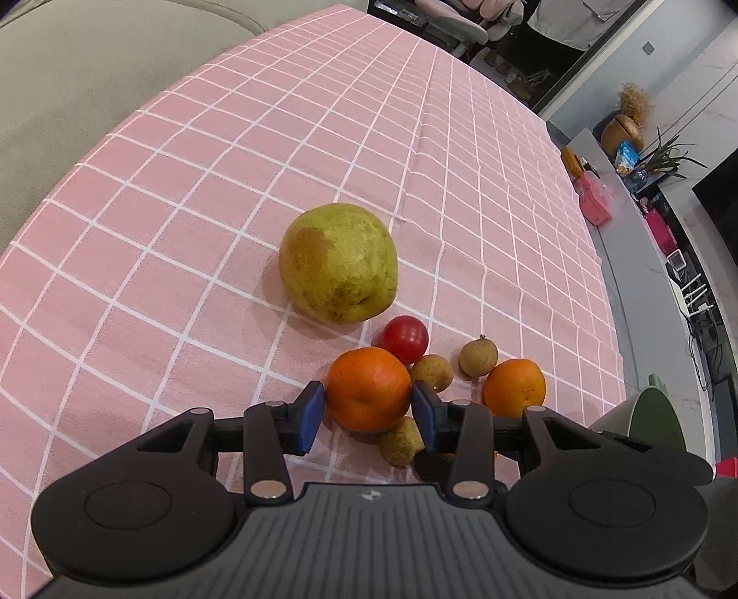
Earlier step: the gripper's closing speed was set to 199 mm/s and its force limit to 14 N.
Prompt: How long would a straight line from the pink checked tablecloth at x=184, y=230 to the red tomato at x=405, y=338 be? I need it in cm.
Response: 14.9cm

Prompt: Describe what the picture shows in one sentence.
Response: A black gripper reaches towards several fruits of different sizes and colours on a pink checked cloth, with a cluttered room in the background.

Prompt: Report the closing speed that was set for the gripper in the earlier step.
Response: The gripper's closing speed was set to 199 mm/s.

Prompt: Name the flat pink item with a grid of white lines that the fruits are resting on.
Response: It is a pink checked tablecloth.

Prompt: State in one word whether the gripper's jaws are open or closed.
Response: Open

